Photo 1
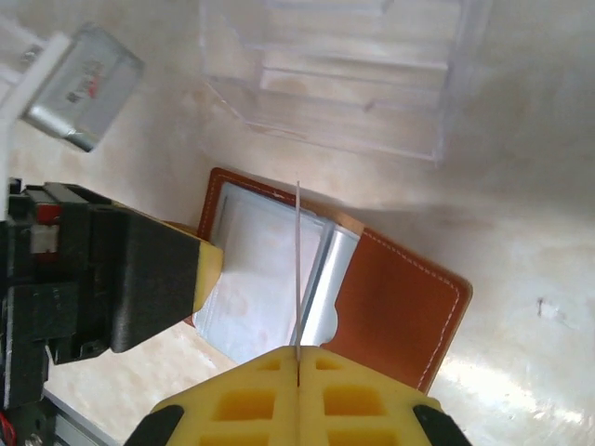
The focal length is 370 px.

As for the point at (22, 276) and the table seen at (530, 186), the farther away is the table seen at (530, 186).
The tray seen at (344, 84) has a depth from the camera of 17.7 cm.
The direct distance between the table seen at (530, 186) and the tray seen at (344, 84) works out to 9.4 cm.
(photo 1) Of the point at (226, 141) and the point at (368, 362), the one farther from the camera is the point at (226, 141).
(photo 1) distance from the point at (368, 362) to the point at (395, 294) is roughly 3.7 cm
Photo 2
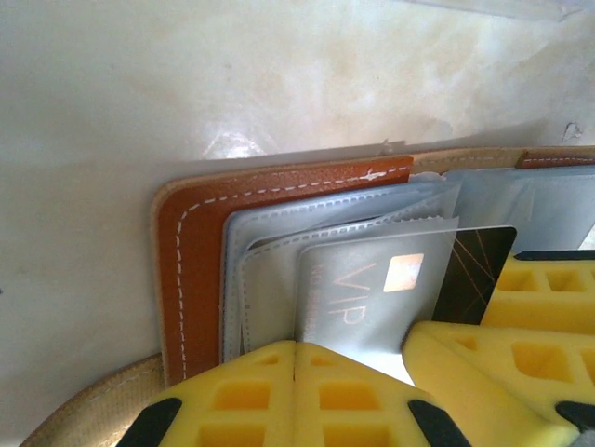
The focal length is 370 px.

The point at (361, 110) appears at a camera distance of 7.2 cm.
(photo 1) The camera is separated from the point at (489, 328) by 16.3 cm.
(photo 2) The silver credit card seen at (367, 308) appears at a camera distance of 9.2 cm.
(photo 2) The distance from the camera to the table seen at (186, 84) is 5.3 cm.
